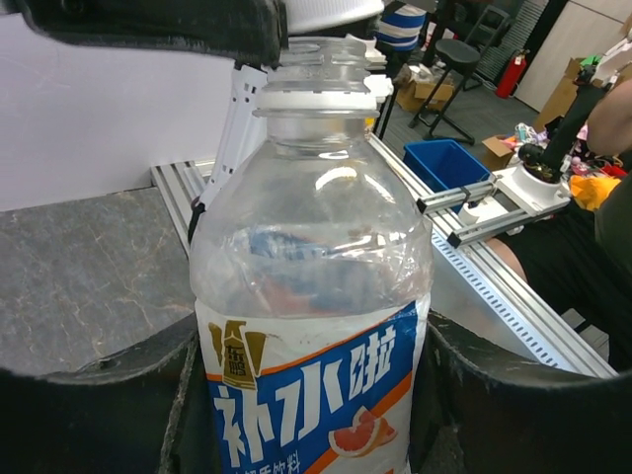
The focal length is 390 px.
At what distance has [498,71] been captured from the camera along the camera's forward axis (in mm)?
3822

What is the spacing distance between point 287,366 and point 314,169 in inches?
1.76

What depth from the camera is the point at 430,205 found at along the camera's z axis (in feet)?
2.829

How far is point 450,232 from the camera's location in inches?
33.28

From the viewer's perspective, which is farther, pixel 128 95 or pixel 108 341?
pixel 128 95

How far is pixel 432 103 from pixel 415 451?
3.195 meters

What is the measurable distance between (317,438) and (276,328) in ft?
0.099

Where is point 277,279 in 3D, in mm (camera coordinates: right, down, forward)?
(-9, 9, 81)

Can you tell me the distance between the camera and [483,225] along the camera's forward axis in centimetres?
85.5

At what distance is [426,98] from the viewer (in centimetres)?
294.4

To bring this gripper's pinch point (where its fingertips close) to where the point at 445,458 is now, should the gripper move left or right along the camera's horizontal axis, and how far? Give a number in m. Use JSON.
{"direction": "right", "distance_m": 0.027}

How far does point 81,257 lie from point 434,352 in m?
0.663

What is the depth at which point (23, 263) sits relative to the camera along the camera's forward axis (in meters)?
0.582

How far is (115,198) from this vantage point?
713 millimetres

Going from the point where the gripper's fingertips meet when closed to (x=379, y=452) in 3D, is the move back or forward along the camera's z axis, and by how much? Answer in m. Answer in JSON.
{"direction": "back", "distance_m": 0.053}

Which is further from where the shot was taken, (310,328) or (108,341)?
(108,341)

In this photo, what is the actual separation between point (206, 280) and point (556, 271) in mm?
986

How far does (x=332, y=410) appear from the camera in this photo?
3.39 inches

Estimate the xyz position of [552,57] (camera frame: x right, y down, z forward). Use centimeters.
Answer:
(206.0, -161.5, 341.6)

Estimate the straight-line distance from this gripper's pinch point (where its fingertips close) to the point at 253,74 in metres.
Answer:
0.368

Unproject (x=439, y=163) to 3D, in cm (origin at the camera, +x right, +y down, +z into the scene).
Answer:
(58.4, -37.1, 191.0)

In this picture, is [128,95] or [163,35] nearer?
[163,35]

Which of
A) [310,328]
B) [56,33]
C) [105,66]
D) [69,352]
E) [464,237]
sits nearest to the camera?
[310,328]

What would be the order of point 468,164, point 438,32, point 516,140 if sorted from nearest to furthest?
point 468,164 < point 516,140 < point 438,32

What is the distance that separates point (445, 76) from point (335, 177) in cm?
304.1

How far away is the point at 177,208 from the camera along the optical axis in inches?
28.52

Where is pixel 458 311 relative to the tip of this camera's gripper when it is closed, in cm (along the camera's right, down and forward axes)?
(24.9, 11.4, 54.9)
